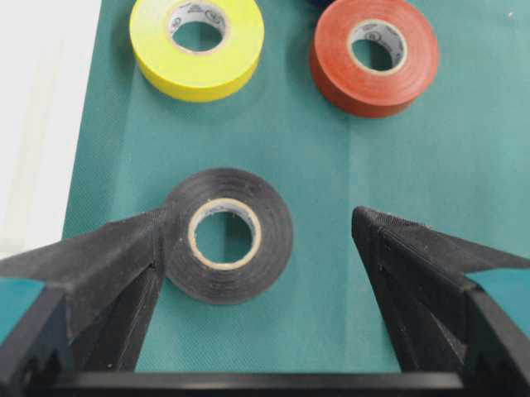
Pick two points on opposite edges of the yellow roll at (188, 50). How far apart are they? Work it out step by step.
Physical span ≈ 6.8 cm
Edges: (134, 50), (260, 50)
Apparent span = 260 − 134 = 126 px
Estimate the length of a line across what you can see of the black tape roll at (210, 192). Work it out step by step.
Physical span ≈ 6.8 cm
Edges: (227, 168), (229, 303)
Apparent span = √((229 − 227)² + (303 − 168)²) = 135 px
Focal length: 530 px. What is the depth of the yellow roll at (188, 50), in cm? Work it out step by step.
Depth = focal length × physical span ÷ apparent span = 530 × 6.8 ÷ 126 = 28.6 cm
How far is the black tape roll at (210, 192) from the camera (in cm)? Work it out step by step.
Depth = focal length × physical span ÷ apparent span = 530 × 6.8 ÷ 135 = 26.7 cm
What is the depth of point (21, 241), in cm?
26.3
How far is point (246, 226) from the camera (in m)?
0.281
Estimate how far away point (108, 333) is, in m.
0.130
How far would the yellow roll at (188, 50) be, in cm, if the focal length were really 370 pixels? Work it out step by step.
Depth = focal length × physical span ÷ apparent span = 370 × 6.8 ÷ 126 = 20.0 cm
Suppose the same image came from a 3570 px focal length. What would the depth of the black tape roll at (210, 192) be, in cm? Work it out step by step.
Depth = focal length × physical span ÷ apparent span = 3570 × 6.8 ÷ 135 = 179.8 cm
